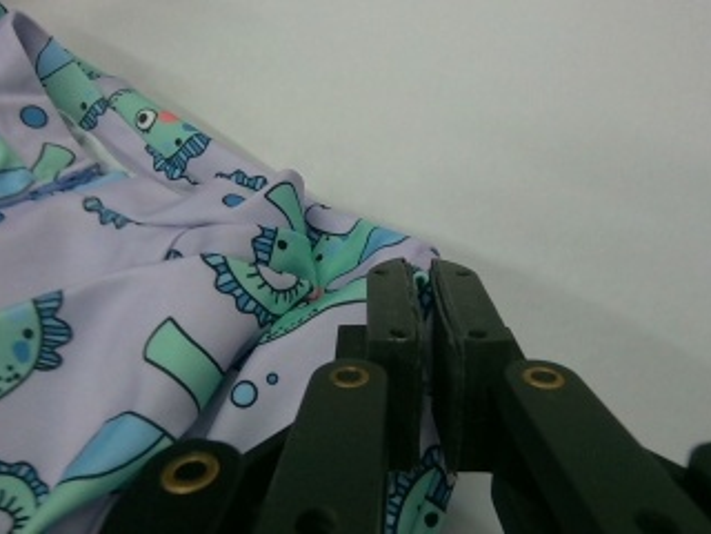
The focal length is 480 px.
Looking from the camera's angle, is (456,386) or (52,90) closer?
(456,386)

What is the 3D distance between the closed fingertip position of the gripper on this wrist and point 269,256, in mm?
53

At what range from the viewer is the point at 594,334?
12.8 cm

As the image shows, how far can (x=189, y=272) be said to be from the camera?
0.137 metres

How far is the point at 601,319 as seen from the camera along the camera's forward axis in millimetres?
130

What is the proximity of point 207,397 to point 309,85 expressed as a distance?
14.2cm

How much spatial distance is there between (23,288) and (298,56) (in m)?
0.143

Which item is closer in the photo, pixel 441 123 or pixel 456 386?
pixel 456 386

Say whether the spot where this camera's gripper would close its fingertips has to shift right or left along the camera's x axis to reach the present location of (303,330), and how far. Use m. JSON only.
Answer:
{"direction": "left", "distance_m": 0.027}

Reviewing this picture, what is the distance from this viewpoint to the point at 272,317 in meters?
0.137

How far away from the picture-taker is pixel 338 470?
0.180 feet

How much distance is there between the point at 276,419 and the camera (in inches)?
4.09

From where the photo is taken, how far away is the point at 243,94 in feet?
0.702

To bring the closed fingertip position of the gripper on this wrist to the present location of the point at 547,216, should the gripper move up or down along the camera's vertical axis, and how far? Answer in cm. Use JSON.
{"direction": "up", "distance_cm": 2.2}

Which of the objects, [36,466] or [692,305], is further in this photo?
[692,305]

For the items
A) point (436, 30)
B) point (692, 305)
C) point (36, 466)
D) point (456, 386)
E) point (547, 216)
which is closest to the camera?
point (456, 386)

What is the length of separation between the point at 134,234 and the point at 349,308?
0.312 ft

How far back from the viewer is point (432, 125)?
180 mm

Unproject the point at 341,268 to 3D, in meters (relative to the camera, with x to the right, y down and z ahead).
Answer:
(-0.004, 0.000, 0.148)

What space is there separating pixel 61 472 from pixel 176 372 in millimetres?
29

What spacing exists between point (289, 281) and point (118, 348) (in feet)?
0.156

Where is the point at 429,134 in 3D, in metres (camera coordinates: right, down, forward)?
(0.028, -0.049, 0.177)

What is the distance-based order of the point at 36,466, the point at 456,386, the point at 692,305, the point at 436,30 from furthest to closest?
the point at 436,30 > the point at 692,305 > the point at 36,466 > the point at 456,386

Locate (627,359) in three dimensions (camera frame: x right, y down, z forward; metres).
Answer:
(0.072, 0.024, 0.124)

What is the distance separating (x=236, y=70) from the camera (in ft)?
0.735

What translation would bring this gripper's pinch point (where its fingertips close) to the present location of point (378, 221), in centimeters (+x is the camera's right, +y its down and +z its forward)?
(-0.6, -2.2, 5.1)

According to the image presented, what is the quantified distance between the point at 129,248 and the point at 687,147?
0.624 feet
